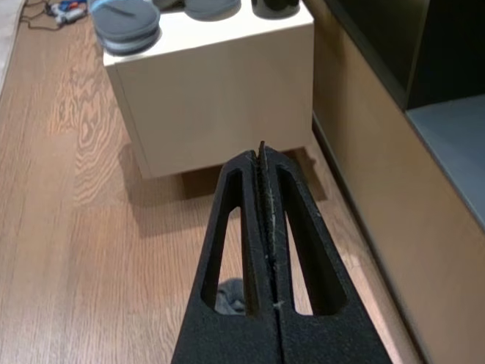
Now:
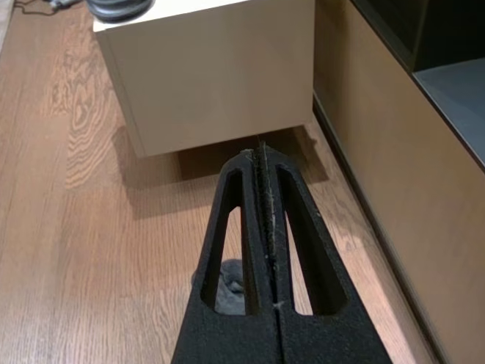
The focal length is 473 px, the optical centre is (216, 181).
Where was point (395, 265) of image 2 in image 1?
[390, 284]
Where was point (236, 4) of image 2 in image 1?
[239, 39]
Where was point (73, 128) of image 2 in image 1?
[79, 145]
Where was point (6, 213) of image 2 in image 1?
[17, 231]
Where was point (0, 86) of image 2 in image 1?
[8, 103]
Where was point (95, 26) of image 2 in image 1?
[105, 57]
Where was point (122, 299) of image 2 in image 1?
[130, 316]
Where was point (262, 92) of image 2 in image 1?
[263, 117]
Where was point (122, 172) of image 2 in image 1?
[128, 190]
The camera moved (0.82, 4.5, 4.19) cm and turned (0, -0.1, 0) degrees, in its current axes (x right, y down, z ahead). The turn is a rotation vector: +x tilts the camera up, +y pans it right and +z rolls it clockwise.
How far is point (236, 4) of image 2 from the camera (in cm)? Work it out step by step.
In image 1: (239, 39)
Lens distortion: small
Without the rotation = (239, 39) rotated by (0, 0.1, 0) degrees = (240, 39)
Disparity in y = 39 - 4 = 35 px
Pixels from centre = 39 - 181 = -142 px
Depth = (focal length * move down - pixels from centre * move ahead) / disparity = (473 * 4.5 - (-142) * 4.19) / 35 = (2128.5 - (-594.98)) / 35 = 2723.48 / 35 = 77.8 cm
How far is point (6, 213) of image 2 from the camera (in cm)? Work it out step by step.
In image 1: (17, 231)
Lens distortion: small
Without the rotation = (17, 231) rotated by (0, 0.1, 0) degrees = (18, 231)
Disparity in y = 231 - 213 = 18 px
Pixels from centre = 231 - 181 = 50 px
Depth = (focal length * move down - pixels from centre * move ahead) / disparity = (473 * 4.5 - 50 * 4.19) / 18 = (2128.5 - 209.5) / 18 = 1919 / 18 = 106.6 cm
